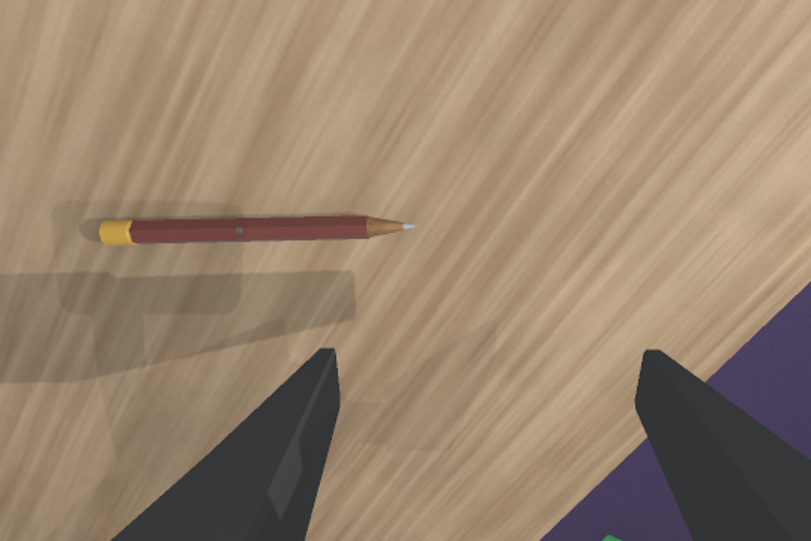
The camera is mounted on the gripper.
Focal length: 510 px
Q: which way to nudge the arm for the surface at <512, 361>, left or right
A: Right.
Q: What translation, sideways and vertical only, points the jaws at the pencil at <245, 229>? [centimetres]
A: 7.8 centimetres left and 2.0 centimetres up.
Q: Left or right: where is the surface at <44, 17> relative to the jaws?
A: Left.
Q: teleop check: sideways distance from claw to the surface at <697, 80>? [centimetres]
A: 7.0 centimetres right.
Q: From the tips of the fingers, how far forward along the approach axis is the pencil at <245, 229>? [centimetres]
A: 5.4 centimetres.
